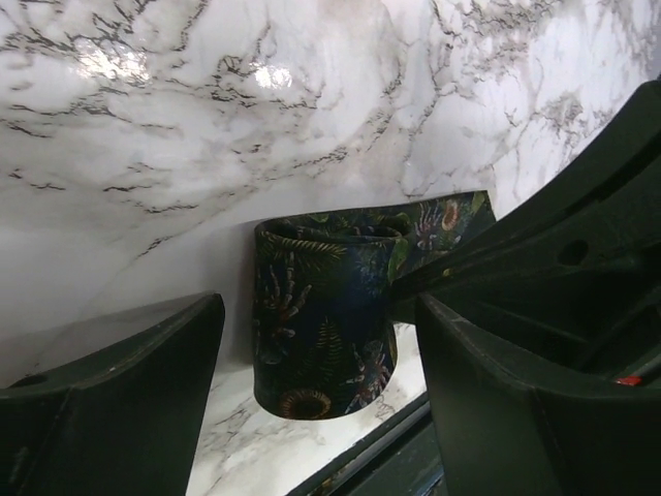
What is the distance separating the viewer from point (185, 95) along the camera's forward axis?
128 mm

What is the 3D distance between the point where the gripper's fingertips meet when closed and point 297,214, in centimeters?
4.3

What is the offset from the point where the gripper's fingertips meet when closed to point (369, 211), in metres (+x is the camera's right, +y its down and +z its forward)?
(0.024, -0.039, 0.049)

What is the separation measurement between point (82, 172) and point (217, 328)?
0.065 meters

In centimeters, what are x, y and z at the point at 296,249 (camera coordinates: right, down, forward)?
(-1.2, -0.1, 12.9)

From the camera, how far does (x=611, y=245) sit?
0.376ft

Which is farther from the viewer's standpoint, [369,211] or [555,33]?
[555,33]

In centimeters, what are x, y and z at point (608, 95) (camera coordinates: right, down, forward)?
(31.8, -18.1, 46.1)

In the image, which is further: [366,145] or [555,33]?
[555,33]

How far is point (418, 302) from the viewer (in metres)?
0.143

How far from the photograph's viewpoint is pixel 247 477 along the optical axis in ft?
0.612

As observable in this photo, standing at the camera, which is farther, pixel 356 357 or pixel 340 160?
pixel 340 160

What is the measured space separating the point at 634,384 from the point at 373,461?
0.175 meters

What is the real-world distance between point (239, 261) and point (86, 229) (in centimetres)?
5.4

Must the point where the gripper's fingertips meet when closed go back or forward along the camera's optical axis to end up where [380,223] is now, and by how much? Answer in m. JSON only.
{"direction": "forward", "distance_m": 0.044}

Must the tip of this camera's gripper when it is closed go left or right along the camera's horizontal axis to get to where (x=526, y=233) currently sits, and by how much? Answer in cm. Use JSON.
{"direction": "right", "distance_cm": 7.5}

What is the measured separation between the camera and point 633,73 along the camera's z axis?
0.520 m

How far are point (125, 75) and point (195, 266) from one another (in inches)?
2.50

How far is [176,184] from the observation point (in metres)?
0.133

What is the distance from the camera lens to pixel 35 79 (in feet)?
0.332

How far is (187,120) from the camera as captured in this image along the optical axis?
0.429ft

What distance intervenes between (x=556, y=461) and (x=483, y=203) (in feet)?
0.798

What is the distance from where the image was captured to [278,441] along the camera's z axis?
0.644ft

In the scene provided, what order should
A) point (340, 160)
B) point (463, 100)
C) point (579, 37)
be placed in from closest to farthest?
point (340, 160) < point (463, 100) < point (579, 37)

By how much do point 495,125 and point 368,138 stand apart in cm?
13.5

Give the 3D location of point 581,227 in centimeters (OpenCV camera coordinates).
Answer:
(7.8, -0.8, 12.5)

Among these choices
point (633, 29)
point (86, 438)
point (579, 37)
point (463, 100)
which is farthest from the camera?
point (633, 29)
